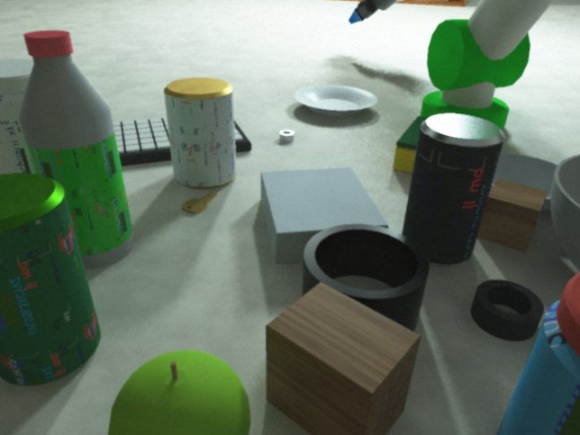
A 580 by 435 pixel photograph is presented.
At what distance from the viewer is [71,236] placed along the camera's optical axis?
277 mm

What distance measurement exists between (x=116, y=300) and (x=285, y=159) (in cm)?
30.5

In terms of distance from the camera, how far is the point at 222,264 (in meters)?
0.409

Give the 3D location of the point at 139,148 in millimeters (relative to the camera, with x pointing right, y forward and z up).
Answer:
(-191, 582, 87)

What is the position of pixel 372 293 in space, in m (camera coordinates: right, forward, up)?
(0.055, 0.307, -0.050)

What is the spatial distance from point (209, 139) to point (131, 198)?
108 millimetres

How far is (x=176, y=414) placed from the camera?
21.1cm

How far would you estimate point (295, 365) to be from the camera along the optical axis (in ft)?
0.828

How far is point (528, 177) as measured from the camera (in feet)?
1.800

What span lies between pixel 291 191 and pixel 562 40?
1.369 metres

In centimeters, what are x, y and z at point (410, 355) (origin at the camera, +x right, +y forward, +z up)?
(6.5, 24.9, -7.4)

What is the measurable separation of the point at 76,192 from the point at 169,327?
129 millimetres

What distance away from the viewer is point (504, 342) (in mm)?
336

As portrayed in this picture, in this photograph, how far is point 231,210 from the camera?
0.489m

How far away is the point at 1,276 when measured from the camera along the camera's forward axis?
248 millimetres

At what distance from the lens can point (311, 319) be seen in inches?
10.28
